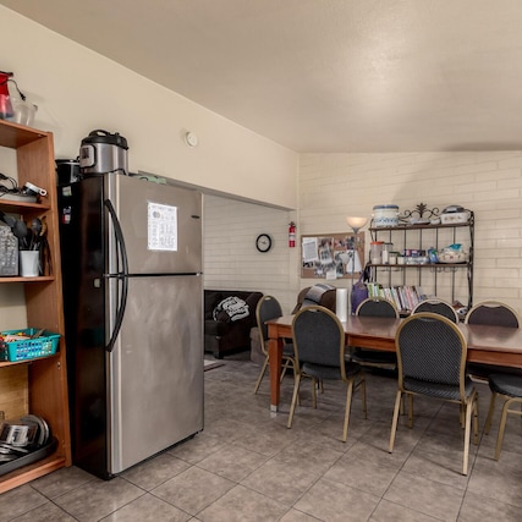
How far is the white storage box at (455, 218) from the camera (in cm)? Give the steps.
Opposite edges: (439, 218), (470, 217)
True size ≈ 32.4 cm
Apparent size = √((470 - 439)² + (218 - 217)²) = 31 px
Focal length ≈ 390 px
Distance from the camera = focal length · true size / apparent size = 390 · 32.4 / 31 = 407.6 cm
